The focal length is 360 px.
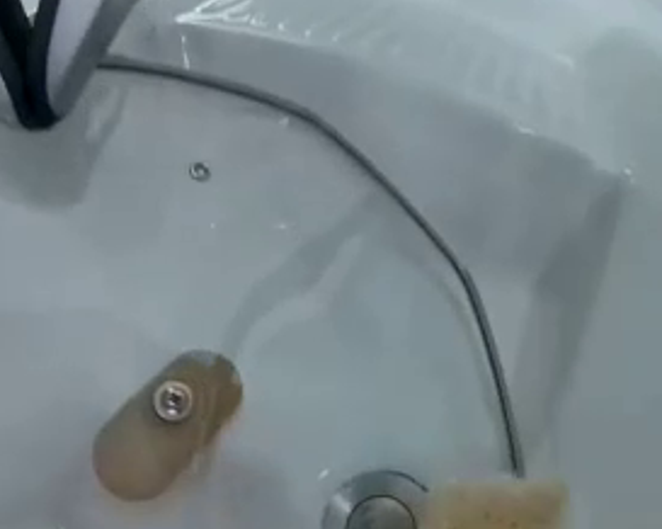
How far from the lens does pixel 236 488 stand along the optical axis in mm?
160

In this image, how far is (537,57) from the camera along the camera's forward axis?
25.5 centimetres

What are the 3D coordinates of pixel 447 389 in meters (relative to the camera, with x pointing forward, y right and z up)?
(0.185, 0.062, -0.067)

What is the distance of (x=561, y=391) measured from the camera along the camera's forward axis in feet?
0.491

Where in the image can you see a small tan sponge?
[493, 527]

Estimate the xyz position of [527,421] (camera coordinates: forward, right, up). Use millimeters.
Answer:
(158, 100, -78)

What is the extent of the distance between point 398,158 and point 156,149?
0.473ft

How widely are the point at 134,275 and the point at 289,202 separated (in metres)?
0.095

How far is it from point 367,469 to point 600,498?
11.4cm

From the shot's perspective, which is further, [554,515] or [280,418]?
[280,418]

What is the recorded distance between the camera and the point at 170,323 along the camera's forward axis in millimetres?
203

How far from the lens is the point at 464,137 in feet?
0.637

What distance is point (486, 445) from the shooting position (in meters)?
0.162

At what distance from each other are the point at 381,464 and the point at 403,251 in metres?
0.125

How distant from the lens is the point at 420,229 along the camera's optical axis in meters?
0.222

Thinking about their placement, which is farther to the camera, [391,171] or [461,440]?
[391,171]

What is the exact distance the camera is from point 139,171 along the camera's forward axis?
23.0 centimetres

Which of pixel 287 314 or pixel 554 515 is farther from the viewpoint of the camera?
pixel 287 314

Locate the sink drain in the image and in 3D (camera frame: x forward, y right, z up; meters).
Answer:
(379, 520), at (0.148, 0.017, -0.122)
